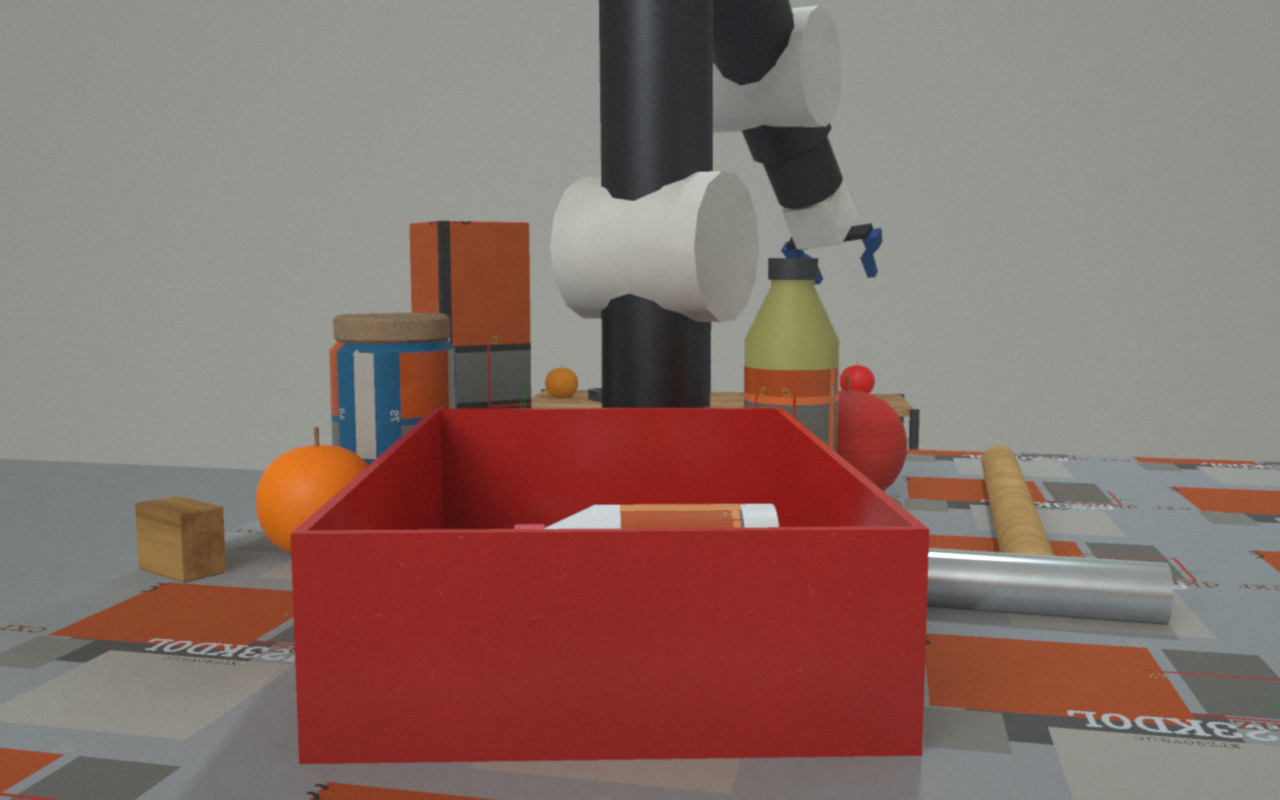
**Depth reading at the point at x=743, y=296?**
The estimated depth of the point at x=743, y=296 from the camera is 30.6 in.

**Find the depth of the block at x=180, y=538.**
The camera sees the block at x=180, y=538 at a depth of 22.0 in.

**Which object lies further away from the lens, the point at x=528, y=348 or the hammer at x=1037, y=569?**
In this photo, of the point at x=528, y=348 and the hammer at x=1037, y=569, the more distant one is the point at x=528, y=348.

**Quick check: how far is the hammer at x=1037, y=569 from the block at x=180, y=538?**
Straight-line distance, the hammer at x=1037, y=569 to the block at x=180, y=538: 16.1 in.

